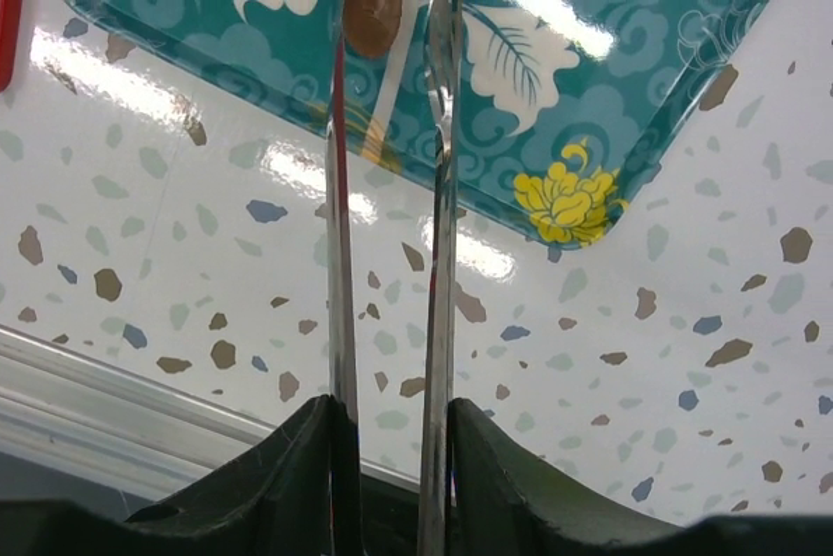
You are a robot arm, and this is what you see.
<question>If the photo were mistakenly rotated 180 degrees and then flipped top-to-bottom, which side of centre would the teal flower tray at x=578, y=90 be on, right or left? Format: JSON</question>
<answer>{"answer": "left"}</answer>
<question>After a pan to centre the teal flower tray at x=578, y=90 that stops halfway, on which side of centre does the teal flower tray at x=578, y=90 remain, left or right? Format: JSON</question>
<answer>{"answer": "right"}</answer>
